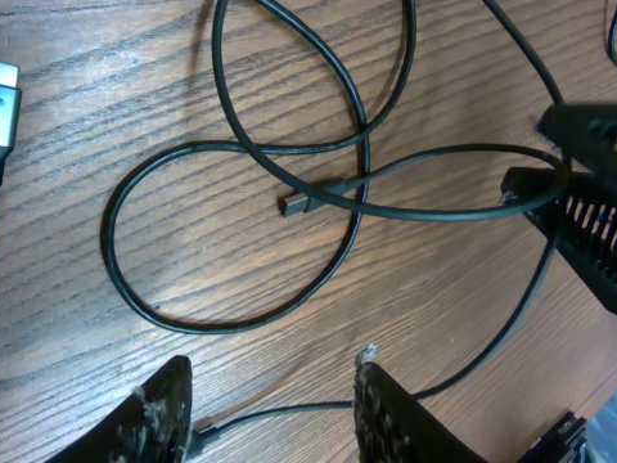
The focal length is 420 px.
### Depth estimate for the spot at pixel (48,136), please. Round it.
That's 0.15 metres.

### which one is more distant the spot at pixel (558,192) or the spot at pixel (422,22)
That would be the spot at pixel (422,22).

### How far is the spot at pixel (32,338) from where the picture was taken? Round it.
The camera is 0.17 metres from the spot at pixel (32,338).

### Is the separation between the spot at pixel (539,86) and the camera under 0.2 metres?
No

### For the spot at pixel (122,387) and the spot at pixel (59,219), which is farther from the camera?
The spot at pixel (122,387) is farther.

